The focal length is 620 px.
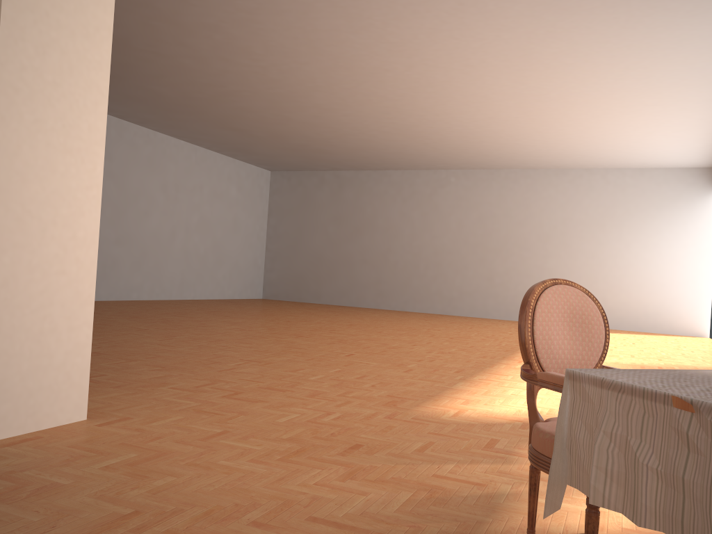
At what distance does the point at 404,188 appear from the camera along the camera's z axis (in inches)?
690

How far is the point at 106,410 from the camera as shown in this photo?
12.0 ft

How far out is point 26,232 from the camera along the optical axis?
9.85ft

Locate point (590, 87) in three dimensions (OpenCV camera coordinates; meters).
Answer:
(3.57, -2.85, 9.39)

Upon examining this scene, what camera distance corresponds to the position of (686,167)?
577 inches

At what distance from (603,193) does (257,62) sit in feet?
32.4

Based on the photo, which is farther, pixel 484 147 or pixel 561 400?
pixel 484 147

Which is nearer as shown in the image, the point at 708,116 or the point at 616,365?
the point at 616,365

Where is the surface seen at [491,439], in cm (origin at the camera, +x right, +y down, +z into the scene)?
(78, 95, 356)

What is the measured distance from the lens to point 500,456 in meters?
3.22

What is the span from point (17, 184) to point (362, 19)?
5526 mm

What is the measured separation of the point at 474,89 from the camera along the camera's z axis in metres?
9.86

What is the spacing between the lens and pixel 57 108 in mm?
3119

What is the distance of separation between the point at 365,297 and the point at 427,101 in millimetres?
8126

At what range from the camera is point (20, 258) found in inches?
117

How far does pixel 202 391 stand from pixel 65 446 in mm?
1505

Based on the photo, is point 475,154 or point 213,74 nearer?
point 213,74

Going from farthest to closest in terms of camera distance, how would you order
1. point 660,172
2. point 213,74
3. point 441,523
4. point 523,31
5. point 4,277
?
point 660,172
point 213,74
point 523,31
point 4,277
point 441,523

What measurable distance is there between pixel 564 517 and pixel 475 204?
48.4 ft

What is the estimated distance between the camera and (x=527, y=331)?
218 cm

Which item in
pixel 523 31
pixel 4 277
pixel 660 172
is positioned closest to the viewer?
pixel 4 277

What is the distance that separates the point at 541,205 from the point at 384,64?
8391 mm

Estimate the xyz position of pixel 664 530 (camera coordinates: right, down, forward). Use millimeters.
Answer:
(673, 559, 1345)
